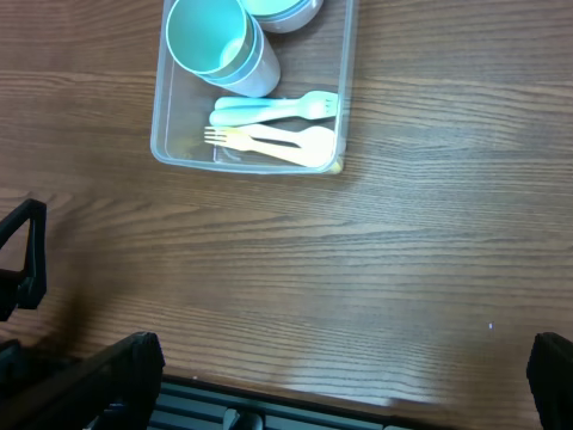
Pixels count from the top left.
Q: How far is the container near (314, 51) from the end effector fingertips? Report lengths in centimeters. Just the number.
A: 41.5
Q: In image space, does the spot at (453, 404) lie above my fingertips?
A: no
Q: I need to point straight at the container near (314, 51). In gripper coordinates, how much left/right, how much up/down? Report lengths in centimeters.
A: 3.1 left; 5.5 up
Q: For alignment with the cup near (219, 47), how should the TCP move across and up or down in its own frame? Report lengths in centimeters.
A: 12.2 left; 6.2 up
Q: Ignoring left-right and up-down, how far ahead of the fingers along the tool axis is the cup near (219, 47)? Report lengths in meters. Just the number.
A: 0.346
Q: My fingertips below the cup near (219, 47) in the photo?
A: yes
